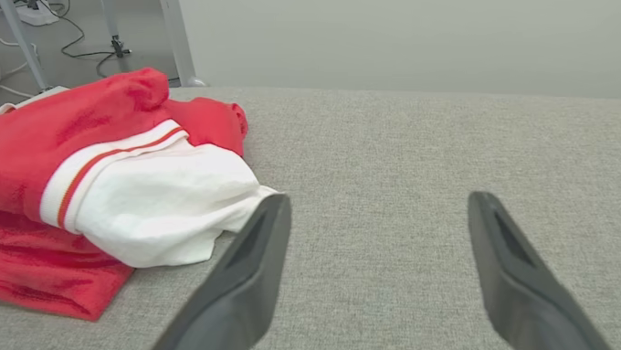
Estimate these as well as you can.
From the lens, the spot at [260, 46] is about 65 cm away.
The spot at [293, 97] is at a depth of 42 cm.
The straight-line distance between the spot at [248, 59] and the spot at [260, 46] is 3 cm.
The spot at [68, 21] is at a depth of 159 cm.
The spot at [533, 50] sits 57 cm from the camera.
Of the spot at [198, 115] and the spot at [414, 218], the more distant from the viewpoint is the spot at [198, 115].
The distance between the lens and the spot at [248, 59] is 66 cm.
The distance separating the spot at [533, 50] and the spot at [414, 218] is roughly 43 cm.
